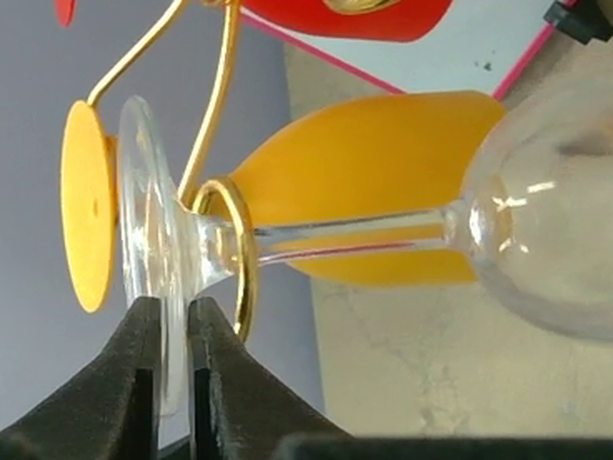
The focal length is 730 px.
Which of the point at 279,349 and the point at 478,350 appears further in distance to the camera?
the point at 279,349

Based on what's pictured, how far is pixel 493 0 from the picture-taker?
48.6 cm

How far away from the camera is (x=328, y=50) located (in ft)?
1.784

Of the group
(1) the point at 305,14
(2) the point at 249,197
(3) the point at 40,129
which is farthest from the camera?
(3) the point at 40,129

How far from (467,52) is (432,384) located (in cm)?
28.5

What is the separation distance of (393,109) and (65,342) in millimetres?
548

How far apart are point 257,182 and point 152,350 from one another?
0.538 feet

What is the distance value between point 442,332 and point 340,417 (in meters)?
0.201

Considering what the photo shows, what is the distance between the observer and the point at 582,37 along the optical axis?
46.9 cm

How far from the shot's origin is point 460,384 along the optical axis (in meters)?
0.615

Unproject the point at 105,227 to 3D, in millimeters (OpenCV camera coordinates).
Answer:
(-70, -1, 243)

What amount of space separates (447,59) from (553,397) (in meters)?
0.244

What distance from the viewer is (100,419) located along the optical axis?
0.081 m

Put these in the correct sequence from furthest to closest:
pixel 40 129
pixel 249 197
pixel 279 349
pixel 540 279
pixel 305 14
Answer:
pixel 279 349 → pixel 40 129 → pixel 305 14 → pixel 249 197 → pixel 540 279

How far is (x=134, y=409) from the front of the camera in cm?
8.7

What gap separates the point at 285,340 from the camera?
833mm

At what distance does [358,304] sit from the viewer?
0.740 m

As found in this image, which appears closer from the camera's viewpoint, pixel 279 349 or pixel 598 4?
pixel 598 4

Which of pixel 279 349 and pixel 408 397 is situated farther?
pixel 279 349

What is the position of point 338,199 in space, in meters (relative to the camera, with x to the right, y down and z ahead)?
(0.010, -0.011, 0.269)

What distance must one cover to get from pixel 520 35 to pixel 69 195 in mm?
339

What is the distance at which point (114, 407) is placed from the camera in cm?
8.6

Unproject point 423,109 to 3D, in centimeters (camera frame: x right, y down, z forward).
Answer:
(4.3, -4.7, 29.1)
